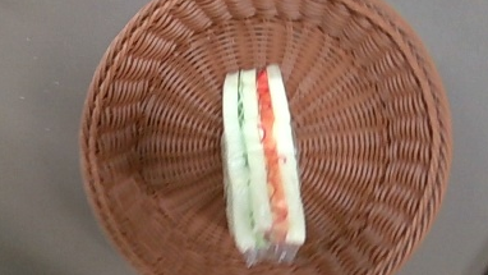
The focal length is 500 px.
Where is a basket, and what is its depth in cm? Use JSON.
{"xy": [369, 87], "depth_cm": 41.6}
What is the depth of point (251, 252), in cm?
32.8
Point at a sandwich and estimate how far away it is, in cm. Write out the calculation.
Pixel: (263, 166)
Edge pixels: (224, 170), (296, 161)
Apparent span = √((296 - 224)² + (170 - 161)²) = 73 px
True span ≈ 5.2 cm
Distance = focal length × true span / apparent span = 500 × 5.2 / 73 = 35.6 cm
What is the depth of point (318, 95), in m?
0.416
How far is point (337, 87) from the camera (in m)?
0.415
